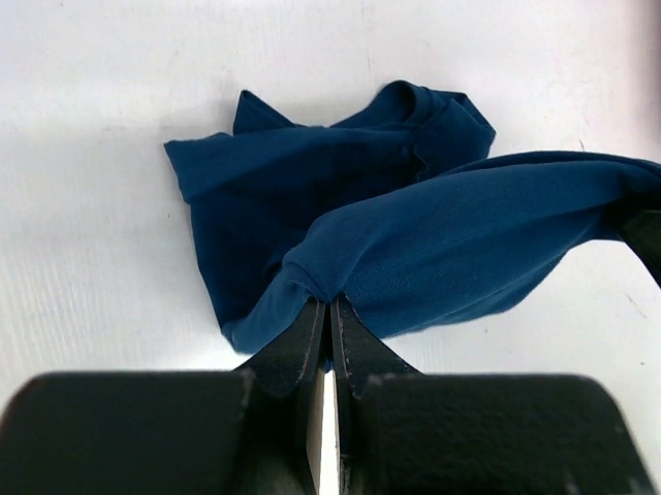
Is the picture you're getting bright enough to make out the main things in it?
Yes, the scene is bright enough to make out the main things clearly.

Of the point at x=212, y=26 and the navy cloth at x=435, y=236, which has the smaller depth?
The navy cloth at x=435, y=236.

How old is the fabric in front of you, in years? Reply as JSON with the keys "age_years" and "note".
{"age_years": null, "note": "I can't tell the fabric's age from a photo."}

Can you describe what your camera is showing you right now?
I see a crumpled dark blue cloth on a white surface, with one part stretched up towards the right edge, where a dark object meets it. My black gripper fingers reach in from the bottom of the view, with their tips at the cloth.

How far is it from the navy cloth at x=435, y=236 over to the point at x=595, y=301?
~31.6 cm.

